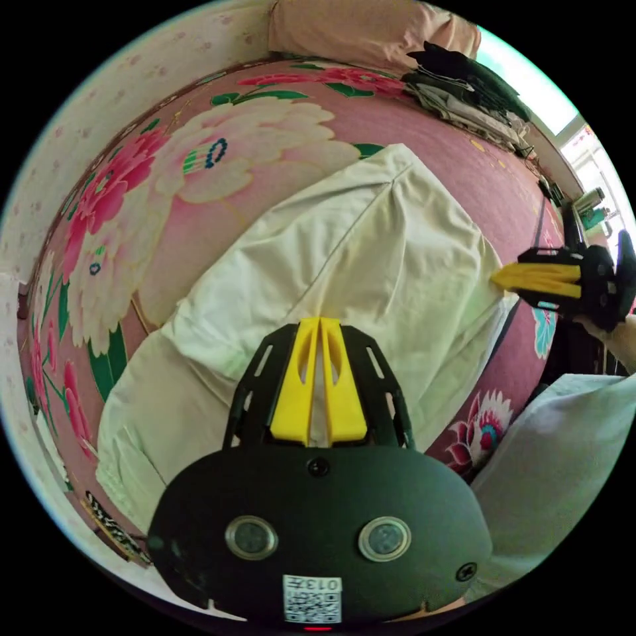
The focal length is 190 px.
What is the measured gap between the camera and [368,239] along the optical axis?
0.19 m

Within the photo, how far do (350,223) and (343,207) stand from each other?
24 mm

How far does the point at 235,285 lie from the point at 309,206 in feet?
0.40

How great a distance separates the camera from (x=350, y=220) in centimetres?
18.5

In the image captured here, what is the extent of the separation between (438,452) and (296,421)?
0.22 m

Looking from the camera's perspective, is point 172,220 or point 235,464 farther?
point 172,220

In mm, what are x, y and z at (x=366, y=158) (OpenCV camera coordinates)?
(69, -243, 208)

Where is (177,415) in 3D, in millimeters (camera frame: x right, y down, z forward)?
(-158, 102, 156)

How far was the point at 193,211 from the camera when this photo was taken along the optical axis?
200mm

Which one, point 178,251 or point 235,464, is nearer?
point 235,464

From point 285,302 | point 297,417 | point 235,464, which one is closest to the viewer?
point 235,464

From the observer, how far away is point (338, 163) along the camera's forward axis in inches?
8.30

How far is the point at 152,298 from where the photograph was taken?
18.1 cm

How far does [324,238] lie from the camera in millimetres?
179

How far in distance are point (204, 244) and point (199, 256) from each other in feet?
0.05

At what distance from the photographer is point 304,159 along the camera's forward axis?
212 mm

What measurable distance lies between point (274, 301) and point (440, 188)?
289 millimetres

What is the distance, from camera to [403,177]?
0.661ft

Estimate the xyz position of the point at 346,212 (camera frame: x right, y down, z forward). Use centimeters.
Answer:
(2.9, -12.2, 18.5)

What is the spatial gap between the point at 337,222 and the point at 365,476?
206 mm

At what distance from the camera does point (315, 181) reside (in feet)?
0.67

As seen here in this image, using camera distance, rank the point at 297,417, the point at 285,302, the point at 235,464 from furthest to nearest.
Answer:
the point at 285,302
the point at 297,417
the point at 235,464

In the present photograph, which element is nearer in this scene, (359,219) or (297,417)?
(297,417)
